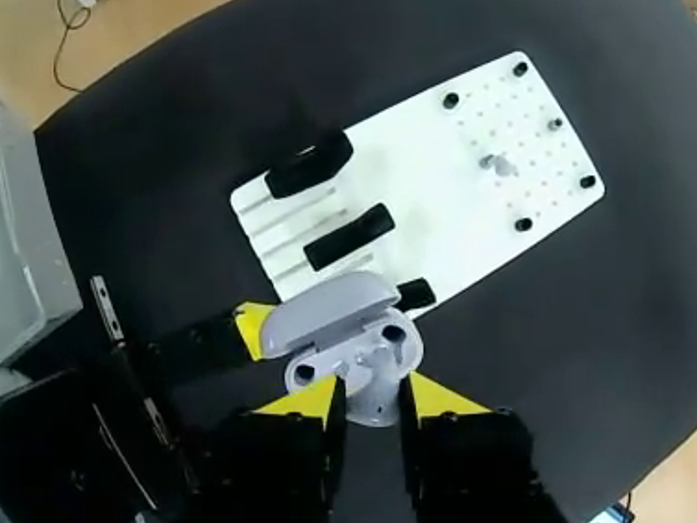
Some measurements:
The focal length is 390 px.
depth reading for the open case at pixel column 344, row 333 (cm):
13.0
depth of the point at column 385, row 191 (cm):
30.2
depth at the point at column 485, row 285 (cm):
30.5
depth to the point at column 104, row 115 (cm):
31.4
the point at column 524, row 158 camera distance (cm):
30.2
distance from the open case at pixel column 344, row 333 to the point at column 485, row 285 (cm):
20.8
